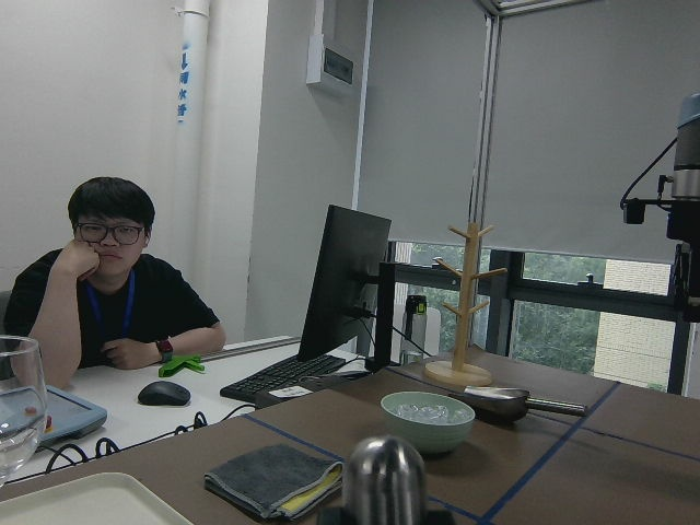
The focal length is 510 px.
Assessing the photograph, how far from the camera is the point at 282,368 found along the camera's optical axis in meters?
1.365

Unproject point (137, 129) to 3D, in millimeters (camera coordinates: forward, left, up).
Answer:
(2488, 1044, 665)

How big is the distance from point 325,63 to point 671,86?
5.263ft

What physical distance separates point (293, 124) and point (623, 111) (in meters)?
1.536

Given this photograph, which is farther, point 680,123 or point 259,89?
point 259,89

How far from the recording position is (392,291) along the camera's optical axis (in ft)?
3.994

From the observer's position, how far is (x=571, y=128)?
236.8 cm

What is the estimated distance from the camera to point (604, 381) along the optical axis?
1.184m

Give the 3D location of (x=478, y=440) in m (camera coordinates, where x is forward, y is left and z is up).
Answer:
(0.773, -0.194, -0.266)

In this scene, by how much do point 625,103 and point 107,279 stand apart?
7.207 feet

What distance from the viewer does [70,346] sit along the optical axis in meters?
1.103

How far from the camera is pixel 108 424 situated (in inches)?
37.50

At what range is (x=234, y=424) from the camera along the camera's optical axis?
753mm

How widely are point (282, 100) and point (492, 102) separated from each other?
1.392 m

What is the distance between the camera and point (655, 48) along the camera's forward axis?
2.180 metres

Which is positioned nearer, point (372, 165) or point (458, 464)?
point (458, 464)

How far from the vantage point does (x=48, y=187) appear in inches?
86.50

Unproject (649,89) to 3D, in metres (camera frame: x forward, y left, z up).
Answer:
(2.194, -1.293, 0.764)

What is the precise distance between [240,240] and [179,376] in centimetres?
123.9

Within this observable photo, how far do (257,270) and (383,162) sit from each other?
3.365 ft

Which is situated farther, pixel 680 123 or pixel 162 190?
pixel 162 190

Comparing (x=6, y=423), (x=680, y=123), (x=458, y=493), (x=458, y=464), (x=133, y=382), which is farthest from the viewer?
(x=133, y=382)

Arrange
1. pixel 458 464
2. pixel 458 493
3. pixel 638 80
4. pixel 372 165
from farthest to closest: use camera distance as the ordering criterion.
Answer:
pixel 372 165 → pixel 638 80 → pixel 458 464 → pixel 458 493
